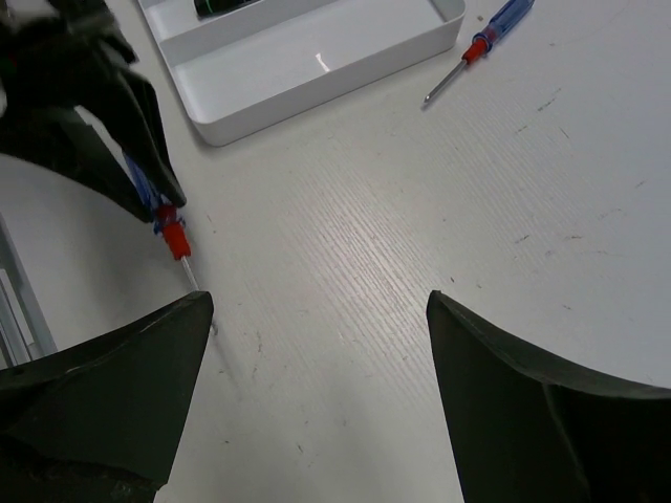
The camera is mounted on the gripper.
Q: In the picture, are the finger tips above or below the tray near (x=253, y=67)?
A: below
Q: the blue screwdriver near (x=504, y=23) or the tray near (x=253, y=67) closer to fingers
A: tray
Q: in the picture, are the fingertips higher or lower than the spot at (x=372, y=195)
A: lower
